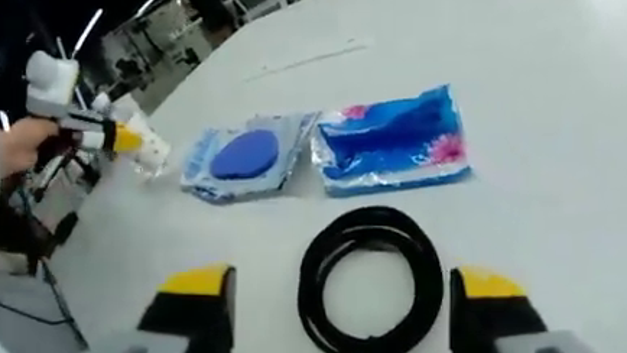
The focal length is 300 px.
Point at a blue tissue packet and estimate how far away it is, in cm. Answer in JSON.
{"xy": [399, 143], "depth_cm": 26.1}
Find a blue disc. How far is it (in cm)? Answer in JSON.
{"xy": [250, 154], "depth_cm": 35.6}
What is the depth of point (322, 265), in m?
0.204
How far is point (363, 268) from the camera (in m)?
0.199
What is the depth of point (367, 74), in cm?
40.3
